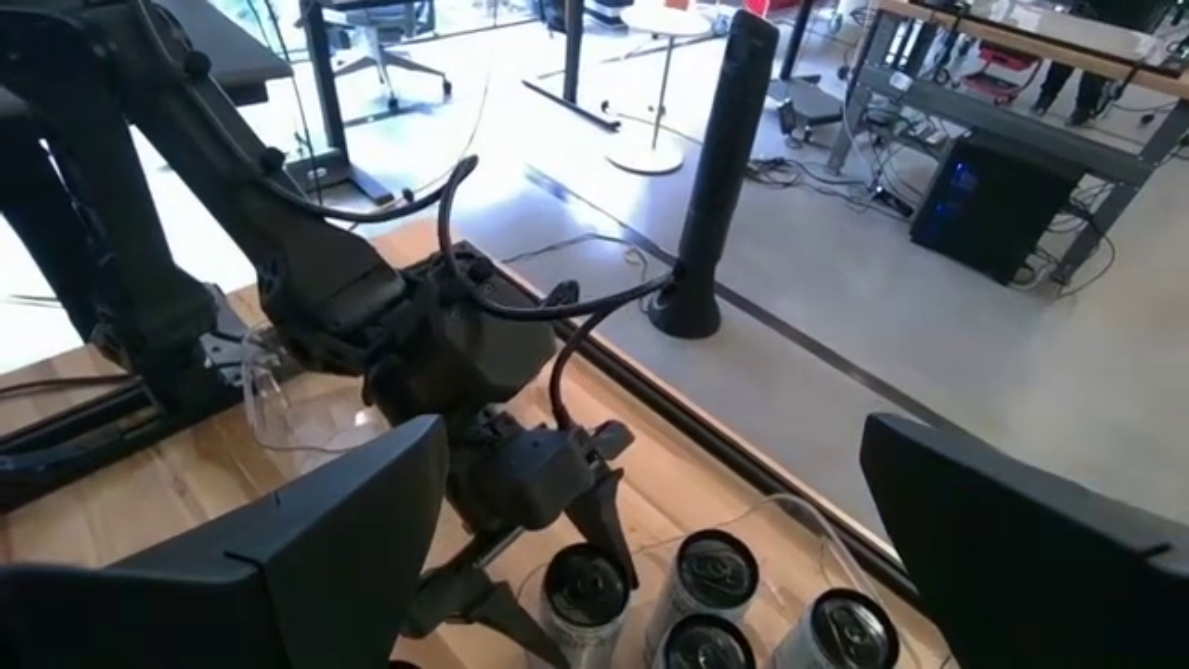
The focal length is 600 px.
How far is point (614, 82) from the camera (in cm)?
362.6
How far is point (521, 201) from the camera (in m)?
2.626
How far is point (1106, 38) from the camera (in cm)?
240.2
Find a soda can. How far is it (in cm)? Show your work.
Position in the image: (712, 582)
Edge pixels: (664, 588), (740, 618)
Apparent size = sqrt((740 - 664)**2 + (618 - 588)**2) = 82 px
Real size ~ 5.1 cm
Distance = focal length * real size / apparent size = 600 * 5.1 / 82 = 37.3 cm
